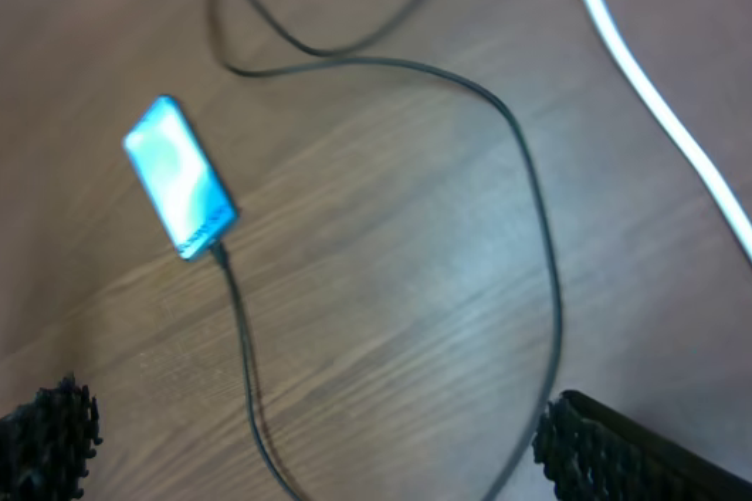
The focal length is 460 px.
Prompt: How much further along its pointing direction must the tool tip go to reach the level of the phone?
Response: 13.8 in

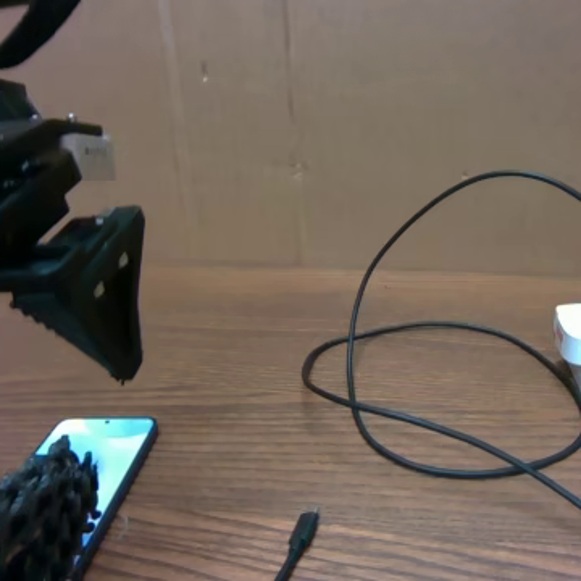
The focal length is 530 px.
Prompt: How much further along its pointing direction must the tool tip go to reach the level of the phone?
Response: 8.4 in

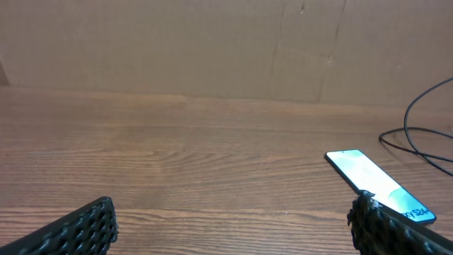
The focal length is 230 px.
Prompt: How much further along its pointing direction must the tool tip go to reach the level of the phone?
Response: 8.8 in

